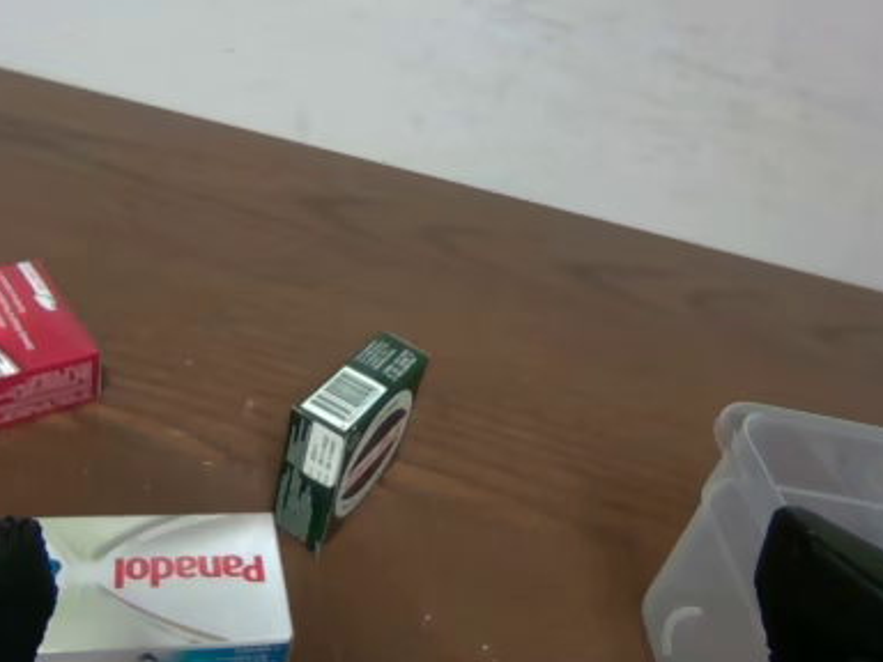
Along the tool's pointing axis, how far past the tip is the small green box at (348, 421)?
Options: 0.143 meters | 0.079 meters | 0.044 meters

0.143 meters

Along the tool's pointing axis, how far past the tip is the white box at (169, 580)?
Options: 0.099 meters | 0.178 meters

0.099 meters

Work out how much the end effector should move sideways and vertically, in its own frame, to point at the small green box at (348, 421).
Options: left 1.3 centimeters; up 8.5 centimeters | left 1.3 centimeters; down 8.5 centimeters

left 1.3 centimeters; down 8.5 centimeters

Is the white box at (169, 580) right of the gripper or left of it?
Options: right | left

left

